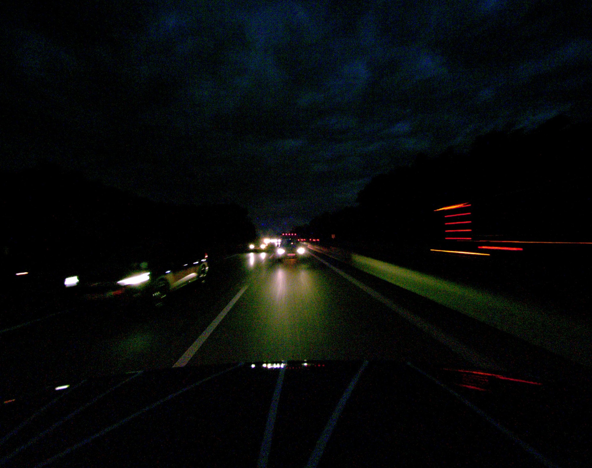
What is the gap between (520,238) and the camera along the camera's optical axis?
14.0 m

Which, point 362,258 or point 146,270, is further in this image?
point 362,258

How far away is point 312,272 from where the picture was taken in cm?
1129

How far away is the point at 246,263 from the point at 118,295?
37.5 ft

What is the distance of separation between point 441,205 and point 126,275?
62.0m

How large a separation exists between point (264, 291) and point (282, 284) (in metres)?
1.31

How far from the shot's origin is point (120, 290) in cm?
468

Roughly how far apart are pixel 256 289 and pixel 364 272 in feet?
16.0

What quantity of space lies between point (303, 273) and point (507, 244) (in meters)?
15.2

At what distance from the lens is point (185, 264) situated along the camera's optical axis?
691 cm

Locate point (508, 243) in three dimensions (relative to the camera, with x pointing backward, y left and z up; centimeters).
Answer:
(-1475, -1252, -57)

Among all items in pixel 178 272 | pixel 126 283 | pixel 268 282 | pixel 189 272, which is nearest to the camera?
pixel 126 283

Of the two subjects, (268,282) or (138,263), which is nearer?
(138,263)

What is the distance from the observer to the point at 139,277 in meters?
5.02

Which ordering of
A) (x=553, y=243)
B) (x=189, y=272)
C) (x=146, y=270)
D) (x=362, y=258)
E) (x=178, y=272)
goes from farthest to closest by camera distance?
(x=553, y=243)
(x=362, y=258)
(x=189, y=272)
(x=178, y=272)
(x=146, y=270)

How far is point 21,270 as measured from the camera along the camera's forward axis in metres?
8.48

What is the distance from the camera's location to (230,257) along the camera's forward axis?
2140 cm

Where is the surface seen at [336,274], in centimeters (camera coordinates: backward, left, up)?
(-1057, -174, -180)

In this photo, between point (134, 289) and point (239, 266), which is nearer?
point (134, 289)

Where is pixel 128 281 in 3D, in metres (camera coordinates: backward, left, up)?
(-4.82, 3.48, -0.99)

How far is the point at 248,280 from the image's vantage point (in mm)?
9477

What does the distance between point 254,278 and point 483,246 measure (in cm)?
1569

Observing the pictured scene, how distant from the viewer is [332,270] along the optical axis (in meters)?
12.1
